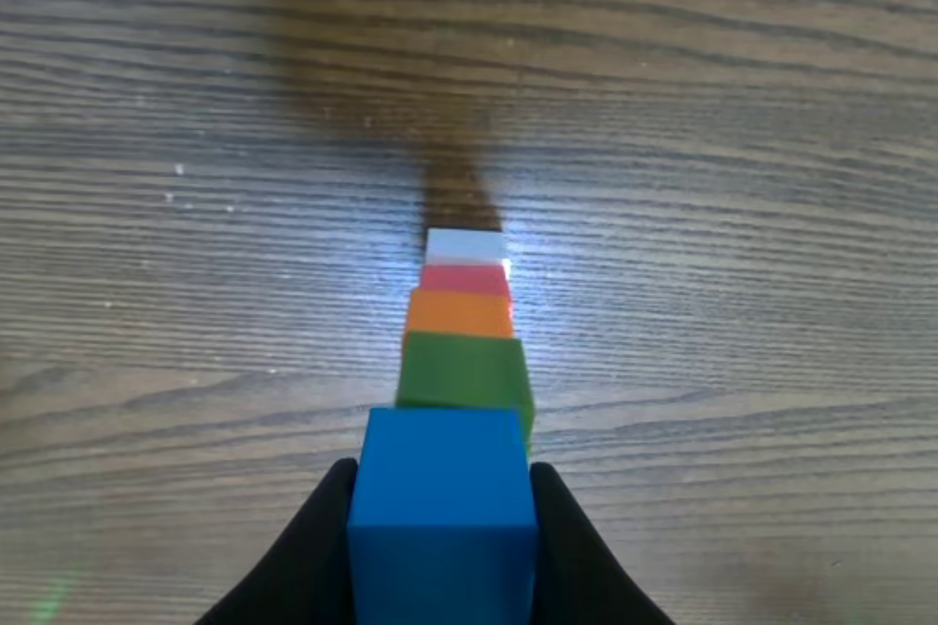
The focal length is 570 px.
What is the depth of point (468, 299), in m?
0.148
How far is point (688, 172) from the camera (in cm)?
18.6
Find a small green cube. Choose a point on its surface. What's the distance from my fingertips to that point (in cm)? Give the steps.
Where the fingertips would meet: pixel (441, 493), depth ≈ 9.9 cm
Small green cube: pixel (464, 372), depth ≈ 12.3 cm
Ahead = object depth - fingertip depth = 12.3 - 9.9 = 2.4 cm
Right of the fingertips ≈ 0.5 cm
Down from the fingertips ≈ -1.9 cm
Total distance = √(ahead² + right² + down²) = √(2.4² + 0.5² + (-1.9)²) = 3.1 cm
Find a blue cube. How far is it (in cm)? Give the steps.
Position in the image: (440, 528)
Edges: (350, 516), (534, 516)
Size in pixels = 534 - 350 = 184 px
True size ≈ 2.5 cm
Distance from the camera = focal length × true size / size in pixels = 570 × 2.5 / 184 = 7.7 cm
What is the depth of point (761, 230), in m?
0.194
